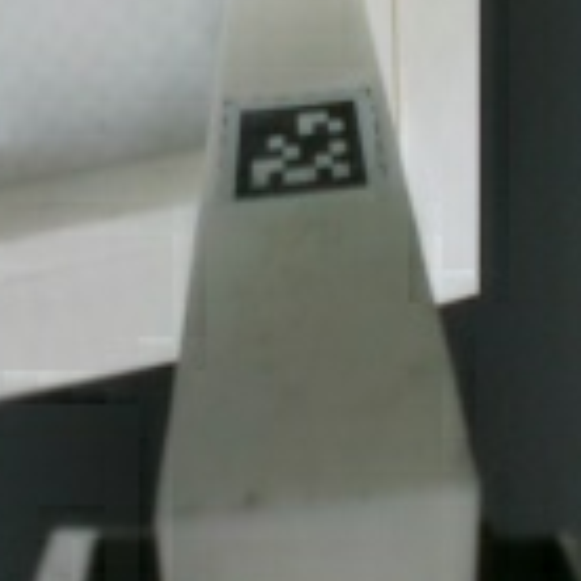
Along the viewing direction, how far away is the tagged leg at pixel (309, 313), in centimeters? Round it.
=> 8 cm
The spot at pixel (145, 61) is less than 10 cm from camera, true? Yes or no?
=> no
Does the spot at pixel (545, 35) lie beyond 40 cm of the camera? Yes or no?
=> no
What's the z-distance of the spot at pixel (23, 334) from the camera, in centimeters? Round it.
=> 19 cm
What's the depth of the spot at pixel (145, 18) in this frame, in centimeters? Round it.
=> 20 cm
